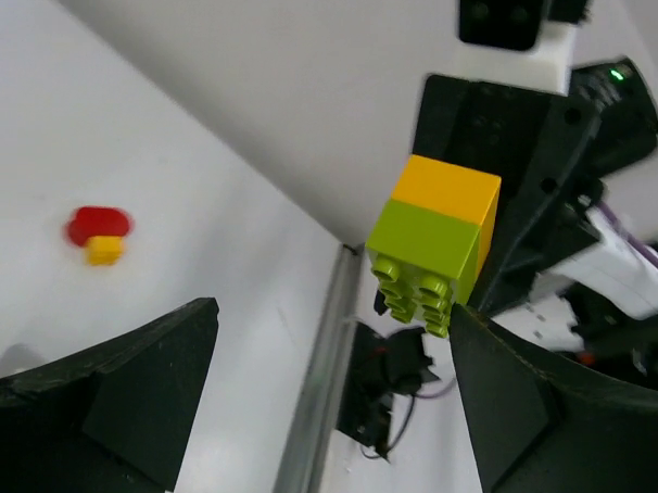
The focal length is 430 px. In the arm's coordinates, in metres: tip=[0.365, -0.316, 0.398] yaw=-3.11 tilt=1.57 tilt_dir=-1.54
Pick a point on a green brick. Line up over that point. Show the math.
Green brick: at (424, 251)
Spot straight below the gripper: (50, 485)
Gap right in the picture ≈ 0.008 m
Gap up in the picture ≈ 0.009 m
Picture right, in the arm's axes = (cos(yaw), sin(yaw)) = (cos(-3.11), sin(-3.11)) = (-1.000, -0.032)
Picture up, in the arm's axes = (-sin(yaw), cos(yaw)) = (0.032, -1.000)
Move = gap right * picture right + gap up * picture up = 0.008 * (-1.000, -0.032) + 0.009 * (0.032, -1.000) = (-0.008, -0.009) m
Goal = tip + move = (0.365, -0.316) + (-0.008, -0.009) = (0.357, -0.325) m
Length of the move = sqrt((-0.008)^2 + (-0.009)^2) = 0.012 m
Lined up already (within 0.02 m)? 0.012 < 0.02, so yes
